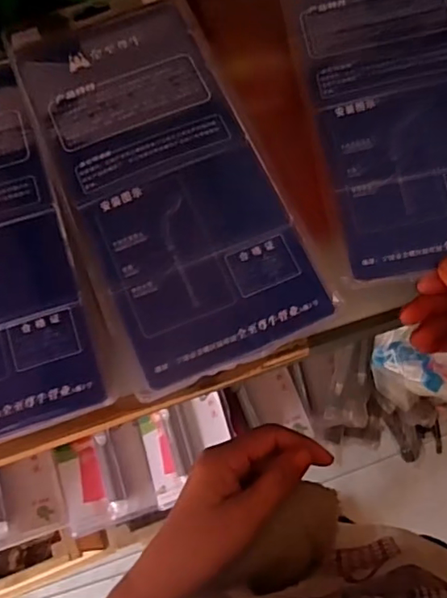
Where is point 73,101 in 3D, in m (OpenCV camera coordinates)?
(-0.109, -0.143, 0.426)

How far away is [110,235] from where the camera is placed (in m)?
0.375

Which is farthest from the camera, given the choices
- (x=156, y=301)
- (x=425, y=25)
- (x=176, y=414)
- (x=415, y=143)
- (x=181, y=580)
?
(x=176, y=414)

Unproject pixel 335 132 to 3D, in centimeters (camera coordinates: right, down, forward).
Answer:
(8.3, -12.0, 40.4)

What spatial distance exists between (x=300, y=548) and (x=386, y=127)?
29.9cm

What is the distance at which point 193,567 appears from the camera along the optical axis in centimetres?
29.9

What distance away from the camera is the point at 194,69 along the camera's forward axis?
43.0 centimetres

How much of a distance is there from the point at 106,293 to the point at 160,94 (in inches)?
6.44

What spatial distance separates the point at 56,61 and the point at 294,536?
1.266ft

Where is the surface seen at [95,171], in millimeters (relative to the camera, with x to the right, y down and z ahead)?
(-88, -87, 397)

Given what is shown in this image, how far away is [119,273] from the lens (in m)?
0.362

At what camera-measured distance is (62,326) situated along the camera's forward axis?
1.184ft

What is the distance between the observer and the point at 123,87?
1.406ft

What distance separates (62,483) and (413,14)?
29.74 inches

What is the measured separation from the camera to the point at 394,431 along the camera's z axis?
0.827m

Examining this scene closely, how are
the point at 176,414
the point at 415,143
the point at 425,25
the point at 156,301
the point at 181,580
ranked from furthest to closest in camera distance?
the point at 176,414
the point at 425,25
the point at 415,143
the point at 156,301
the point at 181,580

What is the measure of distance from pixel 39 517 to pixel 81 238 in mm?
577

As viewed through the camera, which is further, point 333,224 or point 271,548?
point 333,224

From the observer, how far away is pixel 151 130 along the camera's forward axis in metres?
0.409

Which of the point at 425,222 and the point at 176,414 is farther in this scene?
the point at 176,414

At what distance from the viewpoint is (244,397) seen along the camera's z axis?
807mm

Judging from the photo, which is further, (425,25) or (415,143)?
(425,25)

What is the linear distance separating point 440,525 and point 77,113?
133.9 cm
